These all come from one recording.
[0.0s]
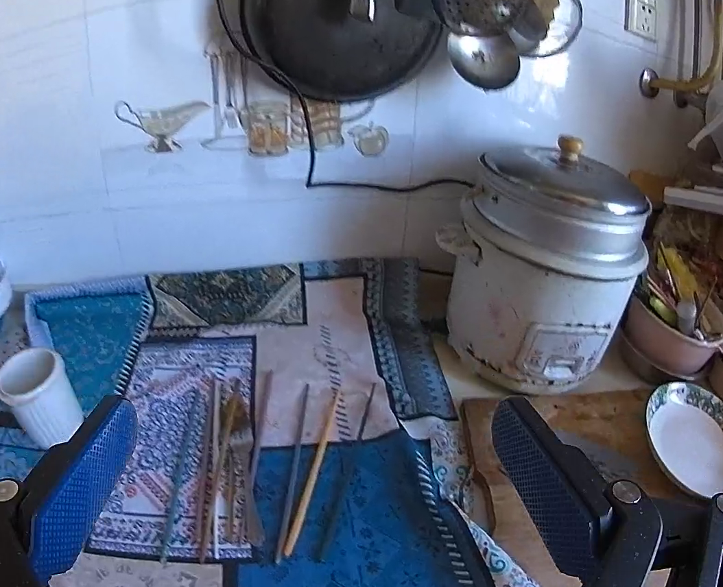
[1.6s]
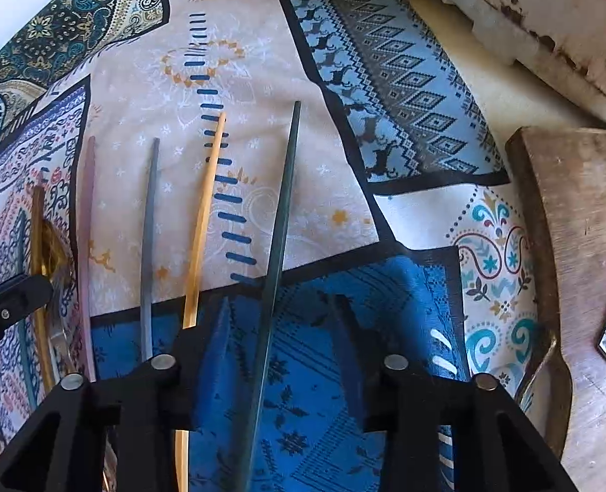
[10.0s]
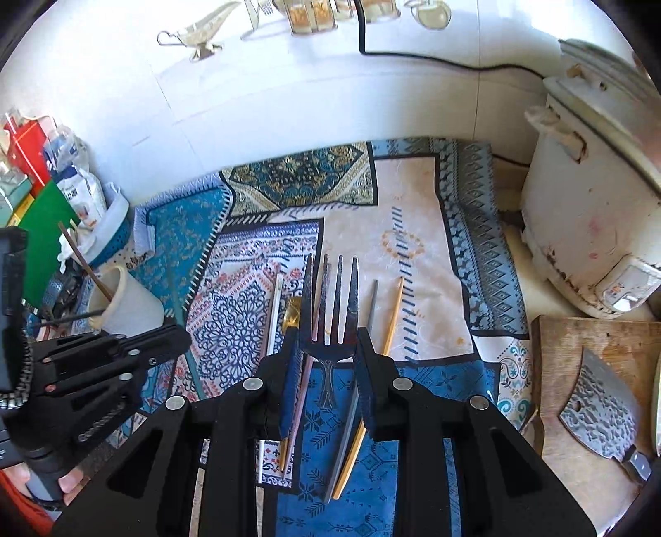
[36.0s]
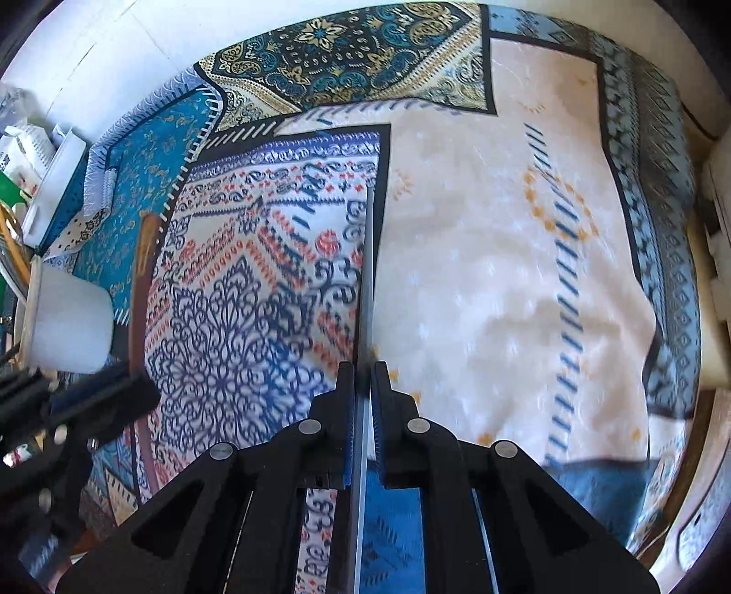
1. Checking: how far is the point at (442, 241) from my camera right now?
The camera is 0.131 meters from the point at (442, 241).
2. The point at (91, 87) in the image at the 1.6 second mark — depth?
Close to 0.176 meters.
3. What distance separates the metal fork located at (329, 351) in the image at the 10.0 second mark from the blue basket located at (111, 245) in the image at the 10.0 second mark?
Best guess: 0.534 meters.
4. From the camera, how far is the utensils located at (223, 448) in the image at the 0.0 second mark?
Maybe 0.424 meters.
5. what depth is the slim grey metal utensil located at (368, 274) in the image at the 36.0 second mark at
Close to 0.133 meters.
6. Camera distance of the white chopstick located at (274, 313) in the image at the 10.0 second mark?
Estimated at 0.274 meters.
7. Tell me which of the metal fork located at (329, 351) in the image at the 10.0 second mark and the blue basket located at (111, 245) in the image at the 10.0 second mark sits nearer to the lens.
The metal fork, by the look of it.
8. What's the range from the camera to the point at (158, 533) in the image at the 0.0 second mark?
It's 0.328 meters away.
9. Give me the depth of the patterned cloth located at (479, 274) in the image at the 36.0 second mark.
Roughly 0.124 meters.
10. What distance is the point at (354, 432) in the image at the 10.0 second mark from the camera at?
It's 0.196 meters away.
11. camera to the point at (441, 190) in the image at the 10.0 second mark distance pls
Approximately 0.306 meters.
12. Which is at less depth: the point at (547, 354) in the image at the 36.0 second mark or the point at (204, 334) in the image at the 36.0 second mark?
It's the point at (547, 354) in the image at the 36.0 second mark.
